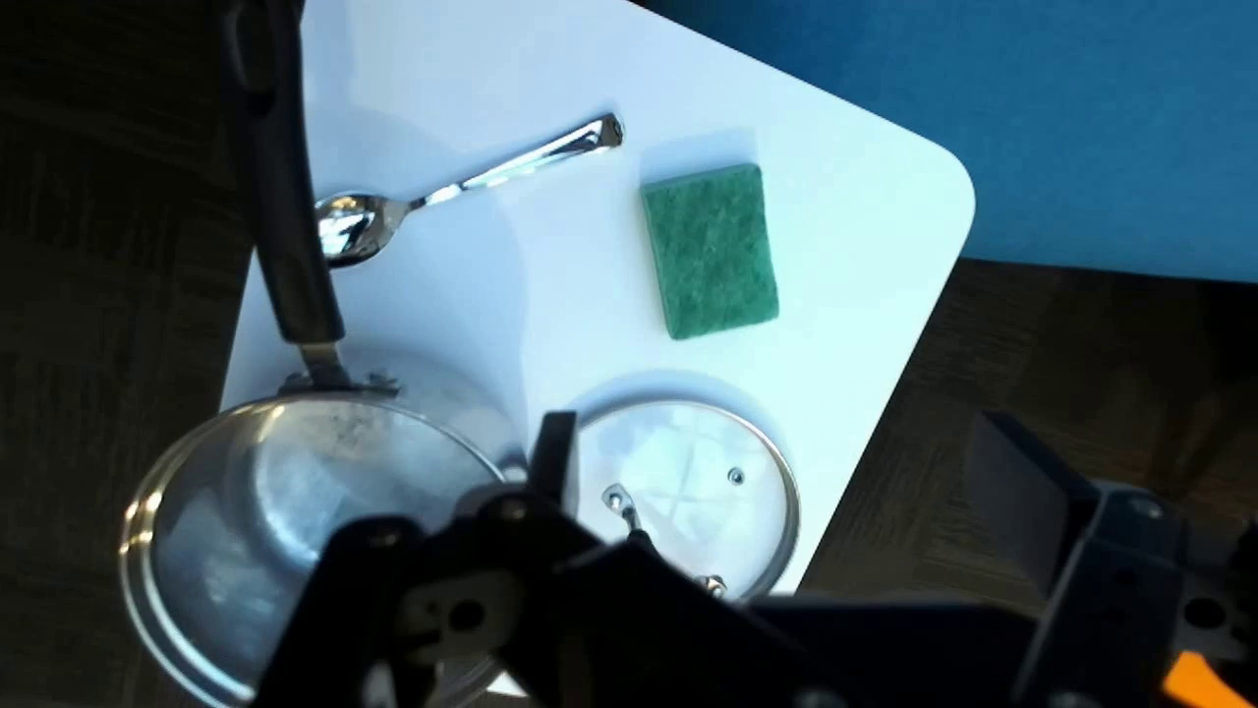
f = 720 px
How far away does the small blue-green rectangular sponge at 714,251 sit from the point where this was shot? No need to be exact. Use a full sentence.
The small blue-green rectangular sponge at 714,251 sits 38 centimetres from the camera.
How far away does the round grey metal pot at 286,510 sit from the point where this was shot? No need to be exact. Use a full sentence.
The round grey metal pot at 286,510 sits 38 centimetres from the camera.
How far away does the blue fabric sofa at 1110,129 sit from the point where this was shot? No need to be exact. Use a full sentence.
The blue fabric sofa at 1110,129 sits 56 centimetres from the camera.
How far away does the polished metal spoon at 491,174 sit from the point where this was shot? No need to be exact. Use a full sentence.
The polished metal spoon at 491,174 sits 36 centimetres from the camera.
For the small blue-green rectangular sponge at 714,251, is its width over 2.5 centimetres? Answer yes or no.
yes
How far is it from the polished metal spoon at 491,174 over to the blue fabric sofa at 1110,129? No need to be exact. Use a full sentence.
The actual distance between the polished metal spoon at 491,174 and the blue fabric sofa at 1110,129 is close to 49 centimetres.
